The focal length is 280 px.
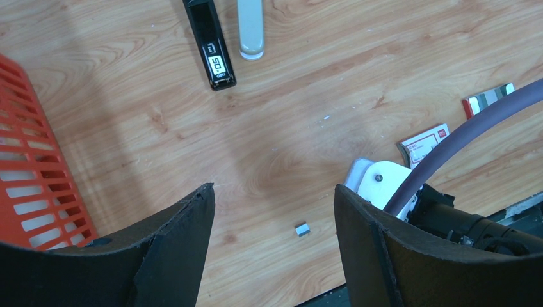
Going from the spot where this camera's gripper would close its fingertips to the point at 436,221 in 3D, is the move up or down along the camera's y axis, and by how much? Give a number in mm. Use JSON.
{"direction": "down", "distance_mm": 38}

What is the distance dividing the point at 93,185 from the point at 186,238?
29.8cm

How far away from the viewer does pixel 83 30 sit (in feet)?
1.075

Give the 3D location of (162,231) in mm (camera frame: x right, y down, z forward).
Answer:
(-34, 23, 83)

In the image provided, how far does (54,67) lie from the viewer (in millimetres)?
325

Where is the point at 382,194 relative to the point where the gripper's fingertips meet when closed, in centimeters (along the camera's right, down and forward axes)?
(7.6, 0.9, 4.5)

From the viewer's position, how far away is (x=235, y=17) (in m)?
0.344

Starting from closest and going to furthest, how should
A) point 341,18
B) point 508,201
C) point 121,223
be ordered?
point 121,223 < point 341,18 < point 508,201

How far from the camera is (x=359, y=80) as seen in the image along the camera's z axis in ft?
1.184

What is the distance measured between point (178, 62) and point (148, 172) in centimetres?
13.9

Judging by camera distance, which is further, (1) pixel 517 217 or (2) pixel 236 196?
(1) pixel 517 217

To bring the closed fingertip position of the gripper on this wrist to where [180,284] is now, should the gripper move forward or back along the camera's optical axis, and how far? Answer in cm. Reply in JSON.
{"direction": "back", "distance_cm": 5.5}

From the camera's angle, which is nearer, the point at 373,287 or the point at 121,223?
the point at 373,287

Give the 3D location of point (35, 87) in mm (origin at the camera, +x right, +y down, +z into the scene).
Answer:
(-285, -81, 323)

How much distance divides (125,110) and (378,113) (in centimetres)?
31.9

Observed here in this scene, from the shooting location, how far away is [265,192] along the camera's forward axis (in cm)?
35.1

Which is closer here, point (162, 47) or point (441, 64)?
point (162, 47)

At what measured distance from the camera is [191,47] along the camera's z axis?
0.340 m

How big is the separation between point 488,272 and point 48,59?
0.435 metres

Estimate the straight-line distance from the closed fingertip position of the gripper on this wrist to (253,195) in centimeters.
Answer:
20.5

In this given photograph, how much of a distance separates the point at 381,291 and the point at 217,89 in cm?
30.1

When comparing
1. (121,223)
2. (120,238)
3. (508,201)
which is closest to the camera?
(120,238)

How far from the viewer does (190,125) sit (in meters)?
0.341

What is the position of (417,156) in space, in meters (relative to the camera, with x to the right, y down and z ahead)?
(0.183, 0.000, 0.358)

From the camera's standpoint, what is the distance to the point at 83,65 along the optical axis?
32.8 centimetres

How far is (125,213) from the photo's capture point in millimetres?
335

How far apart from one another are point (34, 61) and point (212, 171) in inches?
9.62
